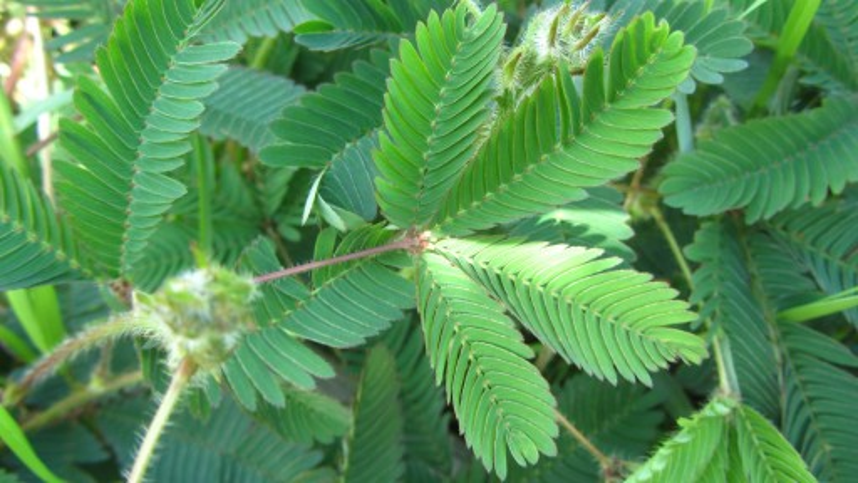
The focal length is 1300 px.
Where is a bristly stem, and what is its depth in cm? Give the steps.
Pixel: (716, 337)
Endpoints: (656, 205), (736, 394)
Apparent size = √((736 − 656)² + (394 − 205)²) = 205 px
Real size ≈ 4.0 cm
Depth = focal length × real size ÷ apparent size = 1300 × 4.0 ÷ 205 = 25.4 cm
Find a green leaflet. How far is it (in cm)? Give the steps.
Pixel: (584, 304)
Endpoints: (436, 244), (701, 358)
Apparent size = √((701 − 436)² + (358 − 244)²) = 288 px
Real size ≈ 4.7 cm
Depth = focal length × real size ÷ apparent size = 1300 × 4.7 ÷ 288 = 21.2 cm
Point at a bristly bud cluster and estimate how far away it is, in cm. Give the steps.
Pixel: (200, 316)
Endpoints: (155, 331), (255, 294)
Apparent size = √((255 − 155)² + (331 − 294)²) = 107 px
Real size ≈ 1.6 cm
Depth = focal length × real size ÷ apparent size = 1300 × 1.6 ÷ 107 = 19.4 cm
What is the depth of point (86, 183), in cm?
22.5
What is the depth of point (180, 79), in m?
0.223
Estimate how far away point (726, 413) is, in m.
0.240
